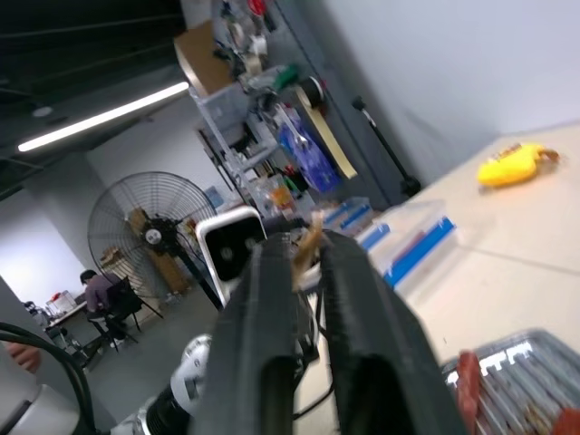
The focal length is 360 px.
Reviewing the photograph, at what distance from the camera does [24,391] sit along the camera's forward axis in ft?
0.867

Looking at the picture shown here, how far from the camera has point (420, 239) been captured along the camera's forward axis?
1.622ft

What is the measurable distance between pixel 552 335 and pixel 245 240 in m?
0.263

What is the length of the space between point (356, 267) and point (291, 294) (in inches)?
0.65

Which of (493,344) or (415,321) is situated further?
(493,344)

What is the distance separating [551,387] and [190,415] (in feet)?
0.915

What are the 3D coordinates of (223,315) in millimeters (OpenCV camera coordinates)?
(-12, 19, 68)

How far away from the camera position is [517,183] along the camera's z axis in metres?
0.597

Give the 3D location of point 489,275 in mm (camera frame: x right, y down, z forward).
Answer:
(244, 71, 423)

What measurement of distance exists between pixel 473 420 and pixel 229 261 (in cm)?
21.1

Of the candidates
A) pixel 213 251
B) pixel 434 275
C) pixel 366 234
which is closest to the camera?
pixel 213 251

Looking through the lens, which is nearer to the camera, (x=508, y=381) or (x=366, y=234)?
(x=508, y=381)

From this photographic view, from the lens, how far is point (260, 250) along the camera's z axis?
0.278 ft

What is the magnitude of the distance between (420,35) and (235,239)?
867mm

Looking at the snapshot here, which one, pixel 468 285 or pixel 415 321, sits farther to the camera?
pixel 468 285

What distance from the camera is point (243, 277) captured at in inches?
2.99

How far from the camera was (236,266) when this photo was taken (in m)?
0.243

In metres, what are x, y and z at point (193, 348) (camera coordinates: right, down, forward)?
(-0.080, 0.115, 0.310)

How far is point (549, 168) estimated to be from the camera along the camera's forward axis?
578 millimetres

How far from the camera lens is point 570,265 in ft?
1.179

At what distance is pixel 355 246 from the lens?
0.087m

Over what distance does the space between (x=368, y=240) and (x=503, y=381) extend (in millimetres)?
359

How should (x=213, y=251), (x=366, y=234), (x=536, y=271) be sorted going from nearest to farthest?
1. (x=213, y=251)
2. (x=536, y=271)
3. (x=366, y=234)
